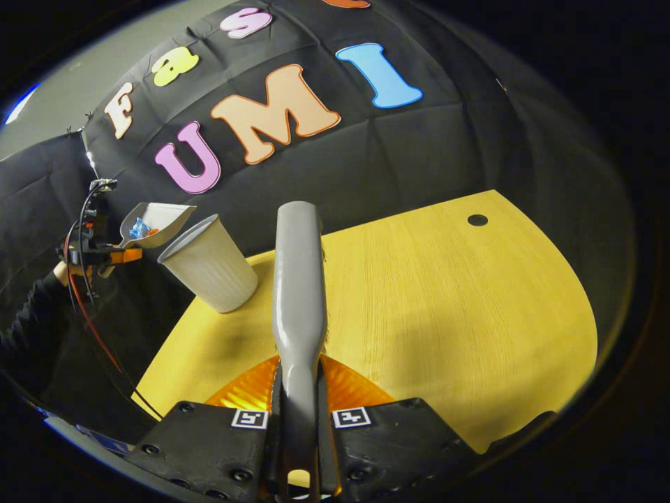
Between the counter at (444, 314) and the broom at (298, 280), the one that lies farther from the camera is the counter.
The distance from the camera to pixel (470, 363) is 9 inches.
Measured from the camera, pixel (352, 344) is 13 inches away.
